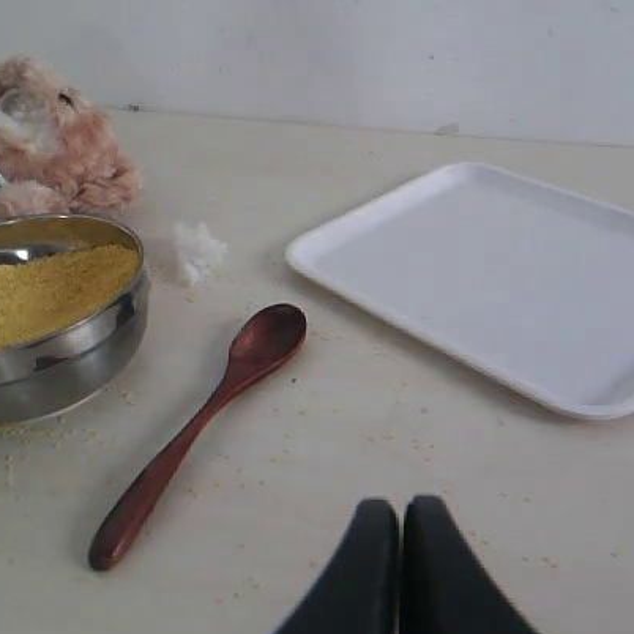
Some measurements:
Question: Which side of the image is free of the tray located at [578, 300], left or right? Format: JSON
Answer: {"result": "left"}

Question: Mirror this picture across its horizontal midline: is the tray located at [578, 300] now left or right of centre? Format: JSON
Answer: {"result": "right"}

